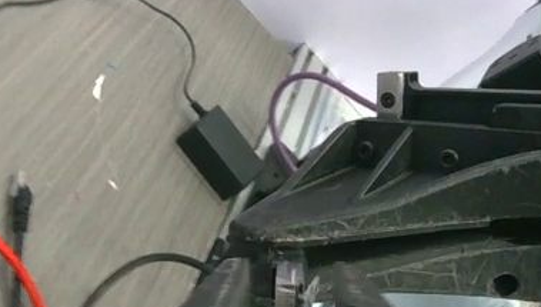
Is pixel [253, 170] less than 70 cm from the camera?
yes
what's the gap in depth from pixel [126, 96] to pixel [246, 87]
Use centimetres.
14.3 cm
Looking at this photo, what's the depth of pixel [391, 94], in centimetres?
22.2 cm
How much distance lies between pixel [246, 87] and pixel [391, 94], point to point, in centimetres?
46.0 cm
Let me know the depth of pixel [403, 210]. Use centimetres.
16.7 cm
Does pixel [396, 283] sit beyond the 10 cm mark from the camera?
yes
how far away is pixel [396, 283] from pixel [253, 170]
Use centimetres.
39.0 cm
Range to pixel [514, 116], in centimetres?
19.4 cm
